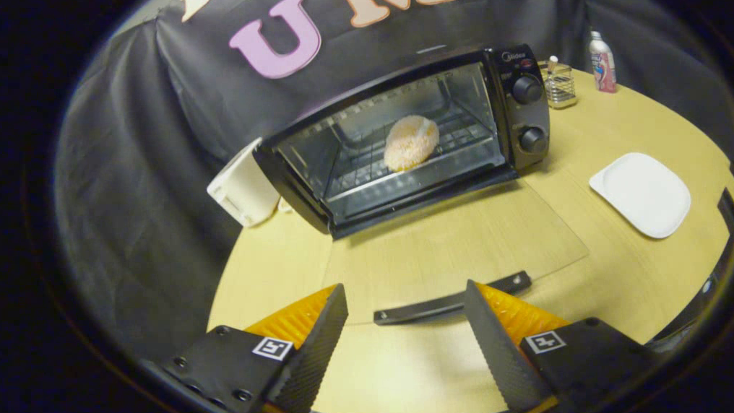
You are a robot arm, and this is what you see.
Along the camera's viewing axis, point (406,141) is 24.6cm out.
Looking through the camera, point (399,203) is about 29.7cm away.
The depth of the door handle at pixel (452,299) is 19.4cm.
Relative to the camera, the toaster oven door at pixel (454,244) sits at a depth of 25.4cm.
As far as I can tell, point (314,202) is 30.3cm from the camera.
